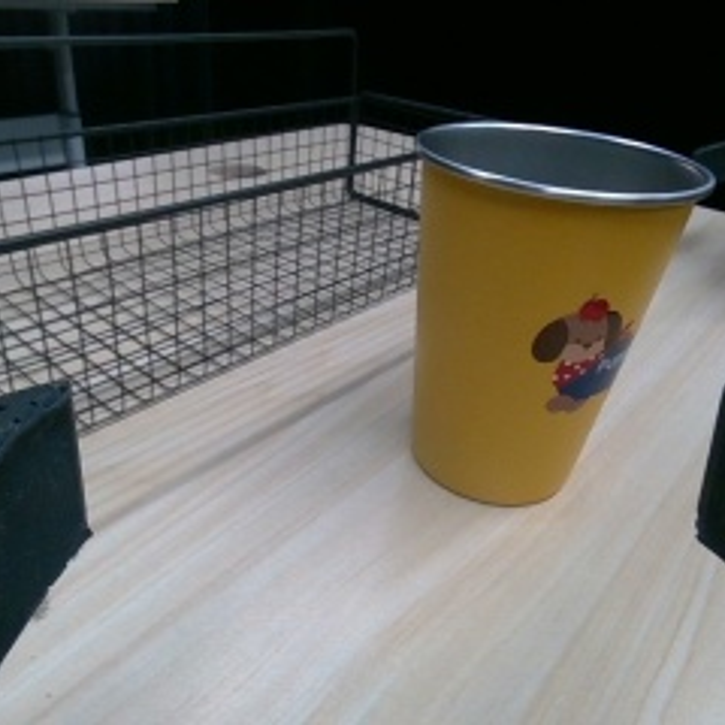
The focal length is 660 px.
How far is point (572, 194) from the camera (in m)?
0.156
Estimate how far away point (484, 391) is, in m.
0.199
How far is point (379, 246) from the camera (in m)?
0.429
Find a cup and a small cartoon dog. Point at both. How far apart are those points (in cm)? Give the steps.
Cup: pixel (557, 203), depth ≈ 16.1 cm
Small cartoon dog: pixel (584, 339), depth ≈ 18.4 cm
Difference across the image ≈ 3.6 cm
Depth difference = 18.4 - 16.1 = 2.3 cm
Straight-line distance = √(difference across the image² + depth difference²) = √(3.6² + 2.3²) = 4.3 cm
